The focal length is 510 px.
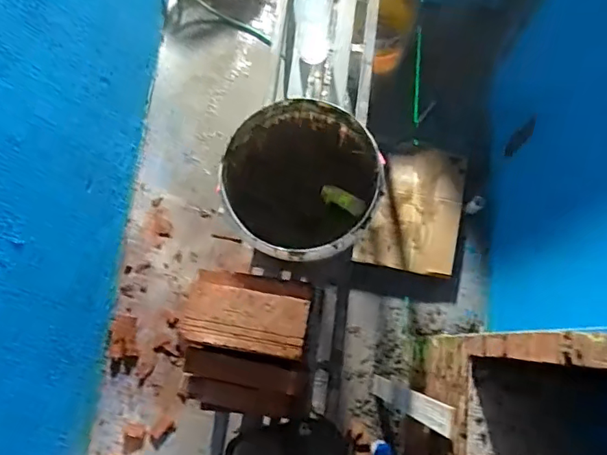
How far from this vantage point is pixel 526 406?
1111 mm

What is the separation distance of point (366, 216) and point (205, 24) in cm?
161.1

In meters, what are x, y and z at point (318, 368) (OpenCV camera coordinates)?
(0.035, 0.342, 1.227)

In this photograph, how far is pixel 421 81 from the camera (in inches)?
85.93

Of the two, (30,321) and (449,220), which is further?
(449,220)

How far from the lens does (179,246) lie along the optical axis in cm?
207.0

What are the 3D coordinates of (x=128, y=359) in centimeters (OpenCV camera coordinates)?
(-68.0, 51.2, 196.1)

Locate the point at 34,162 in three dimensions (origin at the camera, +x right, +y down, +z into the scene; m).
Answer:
(-0.743, -0.180, 1.398)

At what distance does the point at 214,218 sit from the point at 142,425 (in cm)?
84.7

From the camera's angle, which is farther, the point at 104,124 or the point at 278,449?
the point at 104,124

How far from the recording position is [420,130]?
6.865ft

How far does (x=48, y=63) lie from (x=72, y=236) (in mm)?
517

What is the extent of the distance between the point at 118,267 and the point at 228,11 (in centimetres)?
128.0

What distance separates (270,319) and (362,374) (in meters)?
1.170

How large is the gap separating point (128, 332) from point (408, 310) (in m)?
1.095

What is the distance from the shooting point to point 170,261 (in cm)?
205.0

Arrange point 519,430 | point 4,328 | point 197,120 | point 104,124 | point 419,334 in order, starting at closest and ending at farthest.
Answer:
point 519,430 < point 4,328 < point 104,124 < point 419,334 < point 197,120

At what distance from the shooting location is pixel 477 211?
6.478ft

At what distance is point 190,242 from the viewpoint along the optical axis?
2.068 metres

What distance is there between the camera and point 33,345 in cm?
141.3

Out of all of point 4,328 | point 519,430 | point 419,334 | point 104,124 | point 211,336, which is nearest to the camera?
point 211,336

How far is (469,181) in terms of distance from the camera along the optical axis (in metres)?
1.994

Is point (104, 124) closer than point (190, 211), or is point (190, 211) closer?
point (104, 124)
